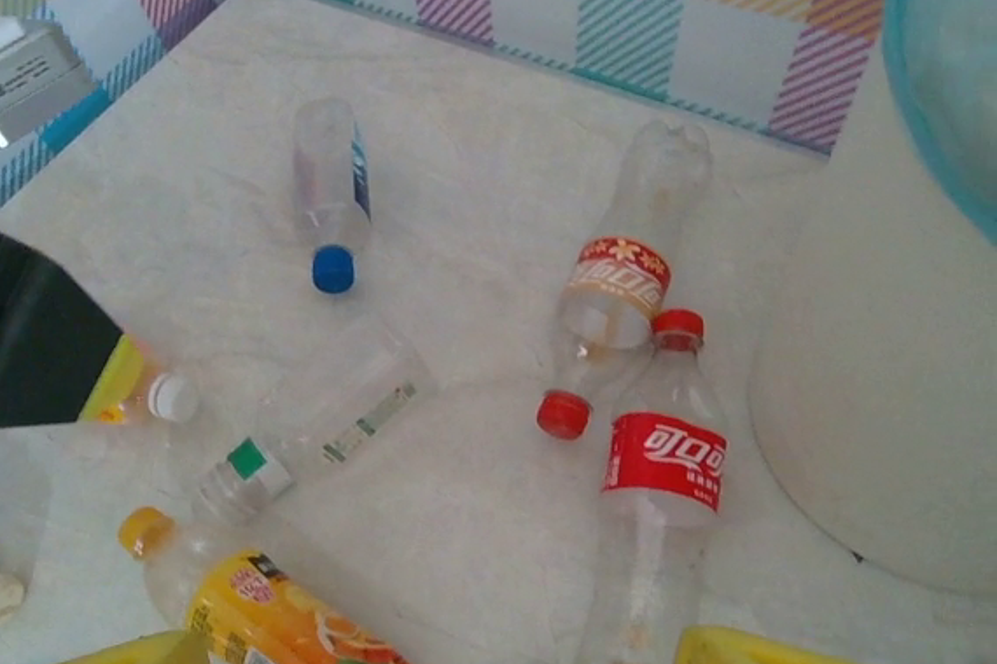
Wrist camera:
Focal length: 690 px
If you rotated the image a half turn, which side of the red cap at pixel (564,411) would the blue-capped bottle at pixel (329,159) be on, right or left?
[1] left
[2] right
2

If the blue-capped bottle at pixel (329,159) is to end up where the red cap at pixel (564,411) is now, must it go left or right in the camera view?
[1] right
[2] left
1

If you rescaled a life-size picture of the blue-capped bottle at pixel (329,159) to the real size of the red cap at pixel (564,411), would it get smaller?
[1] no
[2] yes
2

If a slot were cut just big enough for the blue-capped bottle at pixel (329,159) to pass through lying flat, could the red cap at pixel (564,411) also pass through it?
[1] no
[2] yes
2

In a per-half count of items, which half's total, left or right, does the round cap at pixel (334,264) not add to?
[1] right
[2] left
1

